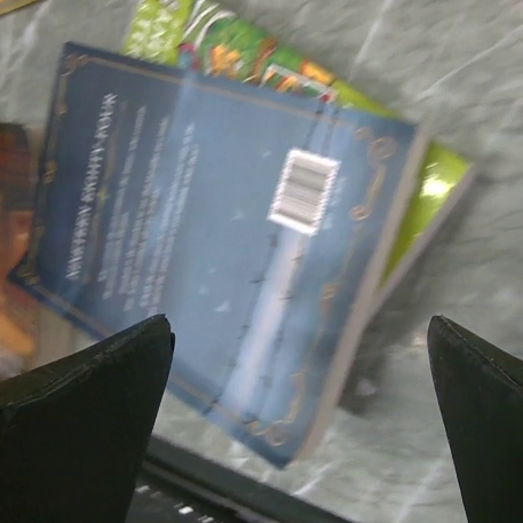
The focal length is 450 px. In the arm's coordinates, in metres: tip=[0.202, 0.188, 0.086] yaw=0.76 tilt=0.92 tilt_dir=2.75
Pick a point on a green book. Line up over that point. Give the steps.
Green book: at (199, 34)
Spot straight below the gripper: (340, 314)
Gap right in the image: about -0.086 m
Gap up in the image: about 0.133 m
Image right, in the arm's axes = (cos(yaw), sin(yaw)) = (cos(0.76), sin(0.76)) = (0.725, 0.689)
Image up, in the arm's axes = (-sin(yaw), cos(yaw)) = (-0.689, 0.725)
Move = gap right * image right + gap up * image up = -0.086 * (0.725, 0.689) + 0.133 * (-0.689, 0.725) = (-0.154, 0.037) m
New position = tip + move = (0.202, 0.188) + (-0.154, 0.037) = (0.048, 0.225) m
Length of the move = sqrt((-0.154)^2 + 0.037^2) = 0.158 m
Already lined up (within 0.02 m)? 0.158 >= 0.02, so no
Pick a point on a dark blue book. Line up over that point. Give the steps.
Dark blue book: at (235, 208)
Spot straight below the gripper: (340, 314)
Gap right in the image: about -0.051 m
Gap up in the image: about 0.043 m
Image right, in the arm's axes = (cos(yaw), sin(yaw)) = (cos(0.76), sin(0.76)) = (0.725, 0.689)
Image up, in the arm's axes = (-sin(yaw), cos(yaw)) = (-0.689, 0.725)
Move = gap right * image right + gap up * image up = -0.051 * (0.725, 0.689) + 0.043 * (-0.689, 0.725) = (-0.067, -0.004) m
New position = tip + move = (0.202, 0.188) + (-0.067, -0.004) = (0.135, 0.184) m
Length of the move = sqrt((-0.067)^2 + (-0.004)^2) = 0.067 m
Already lined up (within 0.02 m)? 0.067 >= 0.02, so no
